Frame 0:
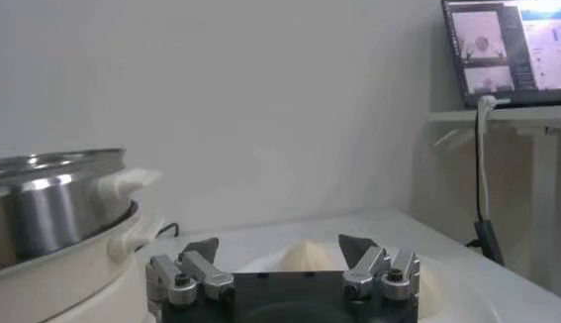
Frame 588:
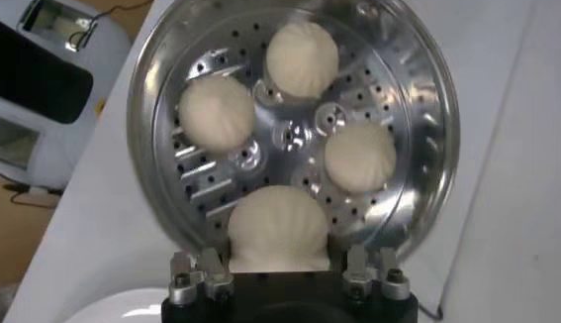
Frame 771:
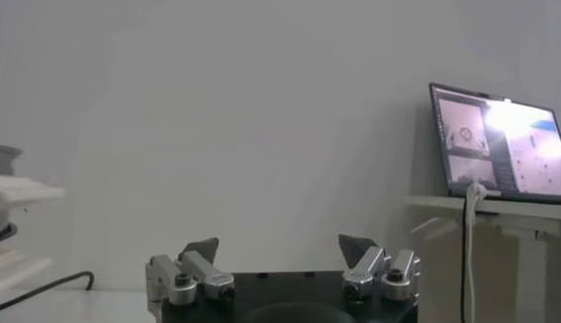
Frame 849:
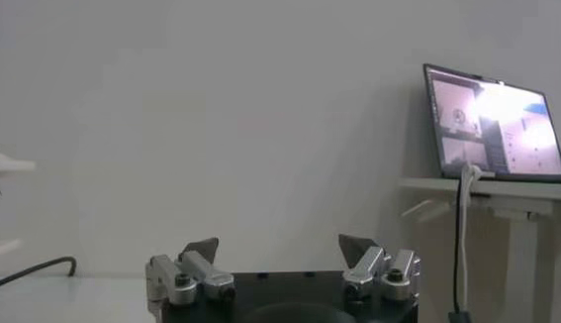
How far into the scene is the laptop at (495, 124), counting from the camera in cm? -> 76.5 cm
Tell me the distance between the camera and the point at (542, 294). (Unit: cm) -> 53.9 cm
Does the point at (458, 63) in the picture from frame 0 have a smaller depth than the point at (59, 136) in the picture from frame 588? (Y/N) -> Y
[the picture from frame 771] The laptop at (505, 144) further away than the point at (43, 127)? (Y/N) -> Y
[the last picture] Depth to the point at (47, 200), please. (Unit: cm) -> 52.6 cm
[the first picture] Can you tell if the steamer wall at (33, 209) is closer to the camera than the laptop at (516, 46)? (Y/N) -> Y
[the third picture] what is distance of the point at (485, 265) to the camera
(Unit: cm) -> 66.2 cm
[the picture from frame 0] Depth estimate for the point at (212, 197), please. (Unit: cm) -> 73.6 cm
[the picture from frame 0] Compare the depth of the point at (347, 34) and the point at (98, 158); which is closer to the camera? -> The point at (98, 158)
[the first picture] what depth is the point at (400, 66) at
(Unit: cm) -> 80.4 cm
